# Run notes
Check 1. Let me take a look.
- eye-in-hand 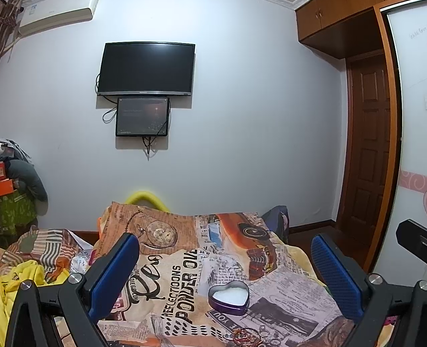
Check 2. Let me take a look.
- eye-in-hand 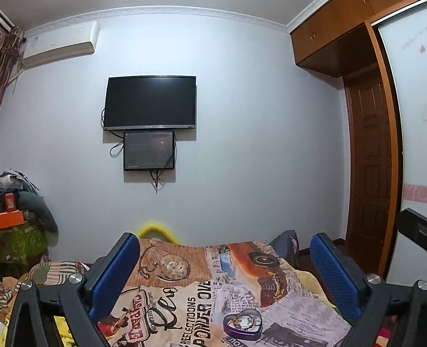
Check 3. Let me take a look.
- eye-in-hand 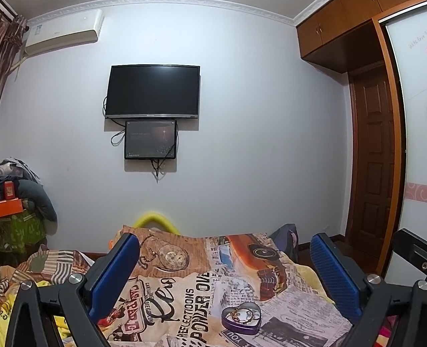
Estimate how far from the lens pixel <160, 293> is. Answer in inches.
Approximately 19.7 in.

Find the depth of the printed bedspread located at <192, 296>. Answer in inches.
Estimated at 20.0 in.

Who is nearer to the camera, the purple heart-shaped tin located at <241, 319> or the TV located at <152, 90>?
The purple heart-shaped tin.

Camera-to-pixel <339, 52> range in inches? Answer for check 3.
It's 57.1 in away.

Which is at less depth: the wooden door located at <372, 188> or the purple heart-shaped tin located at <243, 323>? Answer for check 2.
Should be the purple heart-shaped tin.

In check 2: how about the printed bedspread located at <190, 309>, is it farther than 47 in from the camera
No

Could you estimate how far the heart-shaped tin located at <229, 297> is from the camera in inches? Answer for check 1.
About 17.0 in.

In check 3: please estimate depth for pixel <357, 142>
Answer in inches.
Looks like 73.3 in.

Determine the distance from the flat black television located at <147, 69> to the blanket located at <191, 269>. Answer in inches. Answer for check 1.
Roughly 55.1 in.

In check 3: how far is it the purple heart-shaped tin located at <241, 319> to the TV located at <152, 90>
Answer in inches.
It comes to 60.1 in.

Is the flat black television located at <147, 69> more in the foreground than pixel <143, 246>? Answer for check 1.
No

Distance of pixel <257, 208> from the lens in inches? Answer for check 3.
70.5 in, roughly.

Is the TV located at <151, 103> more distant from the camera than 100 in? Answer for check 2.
No

